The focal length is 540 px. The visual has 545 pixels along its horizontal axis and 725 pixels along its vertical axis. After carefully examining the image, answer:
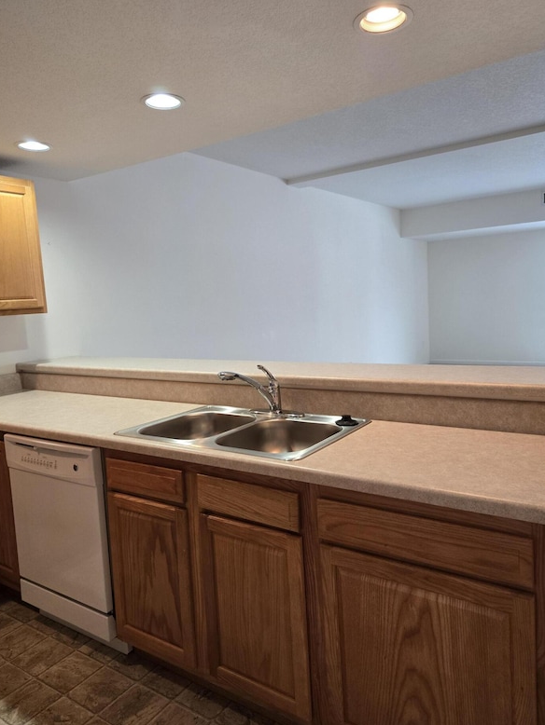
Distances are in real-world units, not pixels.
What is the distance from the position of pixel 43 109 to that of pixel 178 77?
62 centimetres

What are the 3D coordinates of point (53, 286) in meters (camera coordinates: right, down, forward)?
(-1.33, -0.46, 3.25)

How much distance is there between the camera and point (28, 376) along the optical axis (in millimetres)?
3138

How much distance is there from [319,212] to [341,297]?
106 centimetres

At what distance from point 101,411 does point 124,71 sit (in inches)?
55.8

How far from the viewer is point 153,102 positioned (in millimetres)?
2042

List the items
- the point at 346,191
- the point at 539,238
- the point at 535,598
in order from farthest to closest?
the point at 539,238 > the point at 346,191 > the point at 535,598

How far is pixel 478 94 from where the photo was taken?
11.5 feet

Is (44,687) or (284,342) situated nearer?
(44,687)

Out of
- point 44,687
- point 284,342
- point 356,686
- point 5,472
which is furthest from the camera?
point 284,342

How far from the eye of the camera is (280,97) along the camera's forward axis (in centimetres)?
206

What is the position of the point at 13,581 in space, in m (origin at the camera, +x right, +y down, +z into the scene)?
(-1.19, 1.01, 2.49)

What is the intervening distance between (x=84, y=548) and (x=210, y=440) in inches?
28.3

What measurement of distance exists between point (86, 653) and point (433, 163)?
5058mm

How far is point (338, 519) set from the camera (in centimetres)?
146

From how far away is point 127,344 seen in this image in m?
3.81

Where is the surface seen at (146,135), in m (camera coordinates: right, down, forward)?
(-0.58, -1.05, 2.45)

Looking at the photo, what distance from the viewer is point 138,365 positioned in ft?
9.42

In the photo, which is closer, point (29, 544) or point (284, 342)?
point (29, 544)

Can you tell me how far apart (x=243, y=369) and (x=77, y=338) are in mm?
1498

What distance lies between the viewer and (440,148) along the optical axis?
191 inches

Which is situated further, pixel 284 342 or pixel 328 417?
pixel 284 342

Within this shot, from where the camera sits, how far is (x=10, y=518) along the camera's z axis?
243 cm
